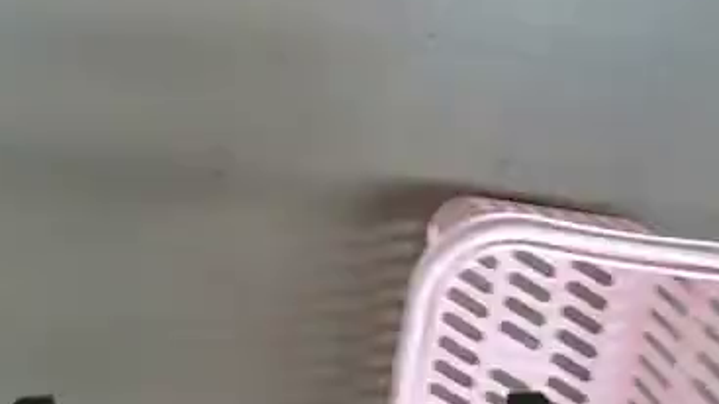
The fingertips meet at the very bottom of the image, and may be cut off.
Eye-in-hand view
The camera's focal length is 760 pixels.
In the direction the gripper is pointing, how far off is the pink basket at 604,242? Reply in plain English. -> The remaining forward travel before the fingers are even with the pink basket at 604,242 is 0.215 m.
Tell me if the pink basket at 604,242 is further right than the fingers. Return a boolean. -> True
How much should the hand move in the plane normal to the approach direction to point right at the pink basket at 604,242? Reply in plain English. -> The alignment correction needed for the pink basket at 604,242 in the gripper's own frame is 0.141 m to the right and 0.025 m down.
